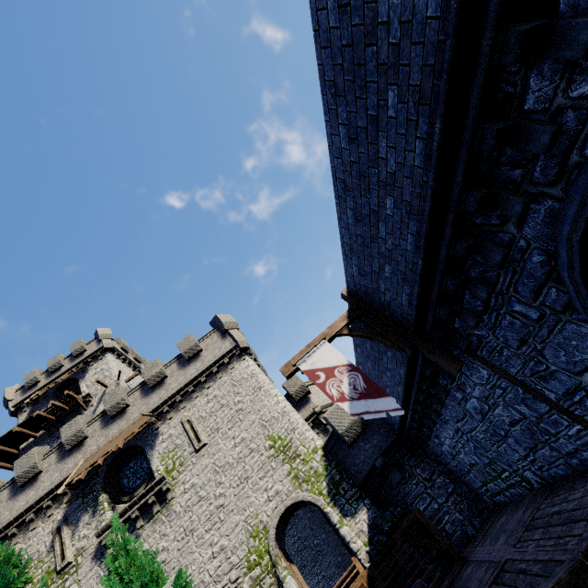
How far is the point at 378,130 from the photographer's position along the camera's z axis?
5.14 metres

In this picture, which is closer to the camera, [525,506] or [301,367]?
[301,367]

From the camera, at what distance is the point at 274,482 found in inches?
624

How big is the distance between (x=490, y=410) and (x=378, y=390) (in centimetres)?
385

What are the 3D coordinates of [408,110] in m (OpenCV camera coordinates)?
(1.75, -2.81, 4.50)

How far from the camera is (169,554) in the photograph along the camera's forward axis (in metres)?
14.8

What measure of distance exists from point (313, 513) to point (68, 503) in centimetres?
1555

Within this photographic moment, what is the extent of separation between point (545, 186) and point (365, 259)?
13.4 ft

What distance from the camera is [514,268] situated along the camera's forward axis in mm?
5242

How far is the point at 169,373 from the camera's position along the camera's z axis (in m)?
21.6

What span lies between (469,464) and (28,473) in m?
25.0

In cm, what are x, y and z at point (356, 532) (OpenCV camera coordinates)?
(295, 1118, 1378)

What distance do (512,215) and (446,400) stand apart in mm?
7450

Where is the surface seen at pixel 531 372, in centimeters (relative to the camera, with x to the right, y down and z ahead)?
(516, 171, 639)

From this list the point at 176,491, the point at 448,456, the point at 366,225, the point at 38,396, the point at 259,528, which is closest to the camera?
the point at 366,225

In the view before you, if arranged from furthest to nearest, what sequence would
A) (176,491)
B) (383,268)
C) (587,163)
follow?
(176,491) → (383,268) → (587,163)

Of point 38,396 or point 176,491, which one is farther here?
point 38,396

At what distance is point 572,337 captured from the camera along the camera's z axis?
17.0ft

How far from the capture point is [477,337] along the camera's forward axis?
7.04m

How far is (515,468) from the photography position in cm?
916

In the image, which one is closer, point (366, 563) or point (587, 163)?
point (587, 163)

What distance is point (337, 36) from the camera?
4.66 m

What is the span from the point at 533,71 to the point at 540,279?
313cm
